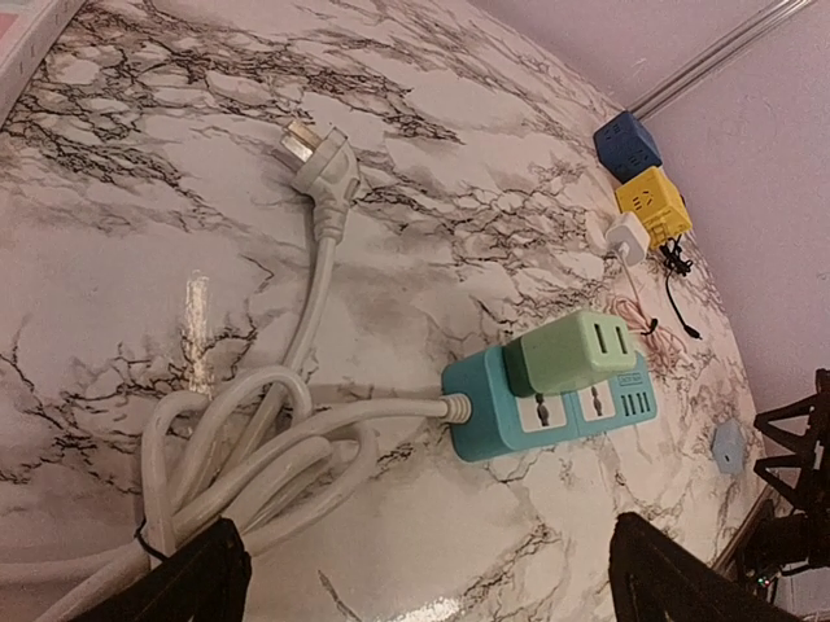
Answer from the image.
Q: In the camera's view, which way, left or right, should the yellow cube at (650, 195) be pushed to move it toward the gripper?
(a) right (b) left
A: b
Q: If a fog effect that thickens with distance were added to this image, which of the yellow cube at (650, 195) or the plug at (324, 162) would look more washed out?
(a) the yellow cube (b) the plug
A: a
Q: In a horizontally flipped copy of this photo, is the plug at (324, 162) to the left or right of the yellow cube at (650, 195)?
(a) right (b) left
A: a
